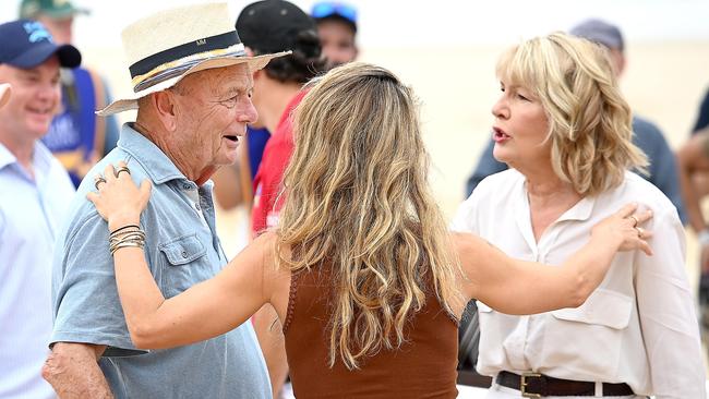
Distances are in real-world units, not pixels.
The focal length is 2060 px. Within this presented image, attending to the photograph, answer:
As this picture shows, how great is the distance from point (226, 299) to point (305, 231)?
243mm

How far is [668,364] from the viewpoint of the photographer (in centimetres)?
599

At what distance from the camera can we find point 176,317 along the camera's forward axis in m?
4.72

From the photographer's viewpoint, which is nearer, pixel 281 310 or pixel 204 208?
pixel 281 310

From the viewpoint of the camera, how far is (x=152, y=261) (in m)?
5.17

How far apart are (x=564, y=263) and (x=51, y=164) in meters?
3.17

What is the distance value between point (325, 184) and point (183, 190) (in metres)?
0.88

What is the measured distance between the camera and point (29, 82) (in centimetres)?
849

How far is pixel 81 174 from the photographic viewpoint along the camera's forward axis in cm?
1142

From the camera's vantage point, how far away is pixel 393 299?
469cm

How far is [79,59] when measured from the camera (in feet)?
27.9

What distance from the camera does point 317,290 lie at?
4.69 meters

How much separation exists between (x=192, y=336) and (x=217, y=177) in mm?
7426

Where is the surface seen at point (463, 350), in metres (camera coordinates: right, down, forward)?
(0.40, 0.55, 7.53)

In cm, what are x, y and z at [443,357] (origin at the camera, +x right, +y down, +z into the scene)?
(21, 37, 487)

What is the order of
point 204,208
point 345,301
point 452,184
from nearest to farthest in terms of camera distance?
point 345,301
point 204,208
point 452,184

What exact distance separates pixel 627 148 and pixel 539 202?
371 millimetres

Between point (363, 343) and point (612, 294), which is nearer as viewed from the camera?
point (363, 343)

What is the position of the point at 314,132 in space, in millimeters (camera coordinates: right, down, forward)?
(-93, -157, 4802)

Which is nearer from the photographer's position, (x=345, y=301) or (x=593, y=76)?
(x=345, y=301)

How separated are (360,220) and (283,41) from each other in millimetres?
3535

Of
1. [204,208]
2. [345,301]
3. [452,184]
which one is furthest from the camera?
[452,184]

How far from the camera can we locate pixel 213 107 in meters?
5.57
